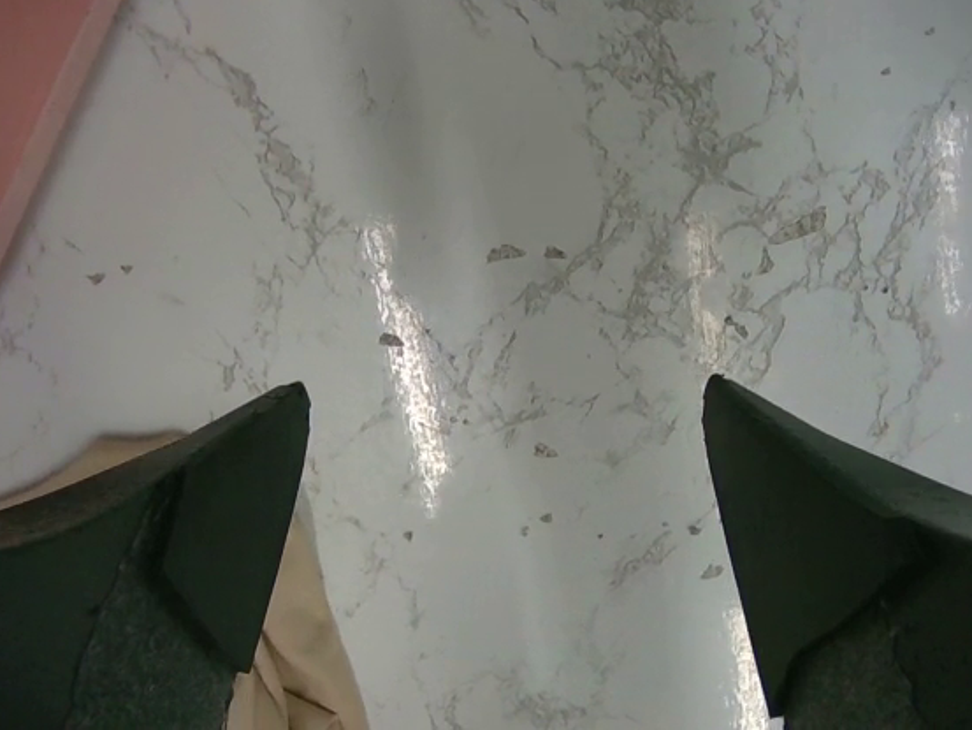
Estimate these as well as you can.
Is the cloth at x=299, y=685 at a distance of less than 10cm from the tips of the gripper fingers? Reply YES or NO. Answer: NO
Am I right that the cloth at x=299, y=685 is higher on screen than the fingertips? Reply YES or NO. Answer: NO
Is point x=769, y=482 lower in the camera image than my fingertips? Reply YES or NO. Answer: YES
